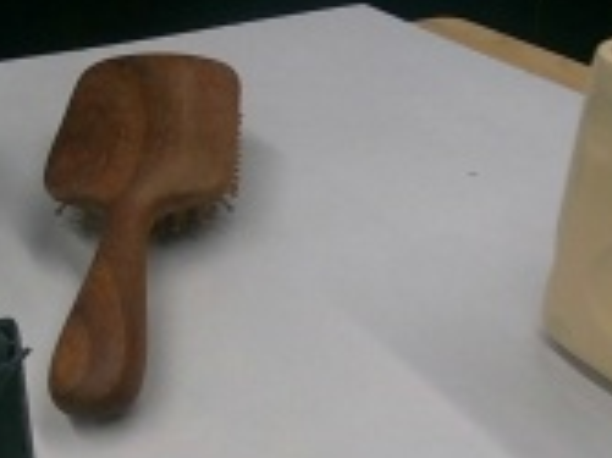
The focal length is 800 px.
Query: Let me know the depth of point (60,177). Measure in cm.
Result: 33.8
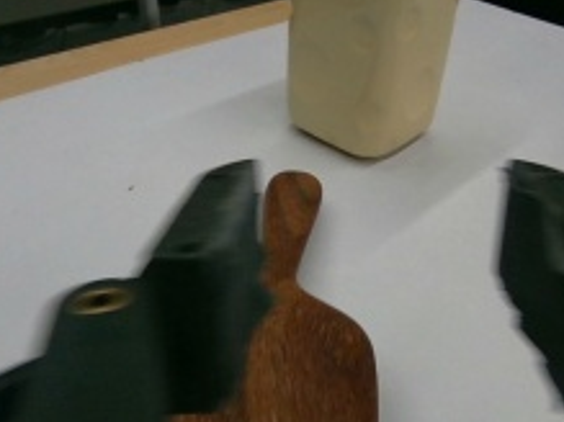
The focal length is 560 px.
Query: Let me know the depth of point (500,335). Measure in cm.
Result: 24.5
